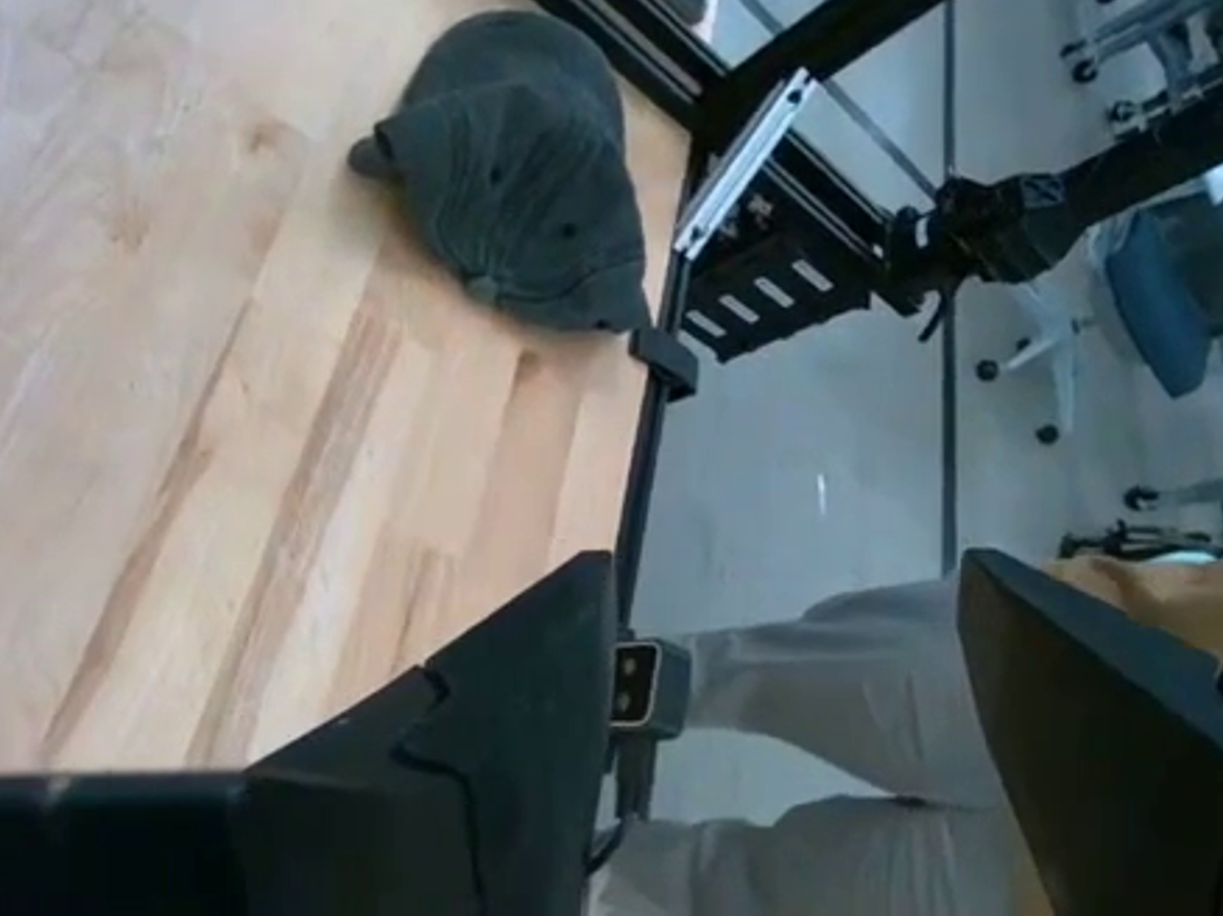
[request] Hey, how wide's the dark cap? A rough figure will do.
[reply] 17 cm
